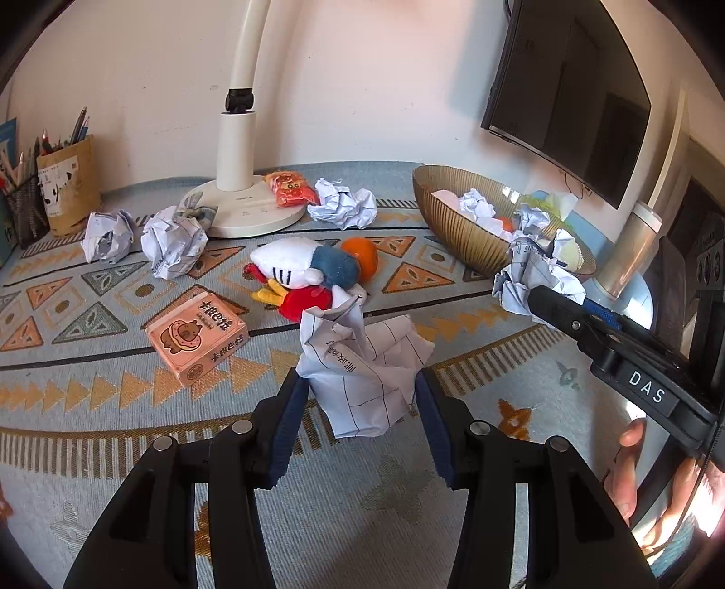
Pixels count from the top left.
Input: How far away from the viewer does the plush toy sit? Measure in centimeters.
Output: 19.4 cm
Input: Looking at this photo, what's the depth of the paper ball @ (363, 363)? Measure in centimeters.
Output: 10.4 cm
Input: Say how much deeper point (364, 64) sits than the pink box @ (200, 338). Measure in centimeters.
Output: 16.0 cm
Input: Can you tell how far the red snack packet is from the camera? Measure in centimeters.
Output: 27.9 cm
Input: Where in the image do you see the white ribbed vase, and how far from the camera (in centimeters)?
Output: not in view
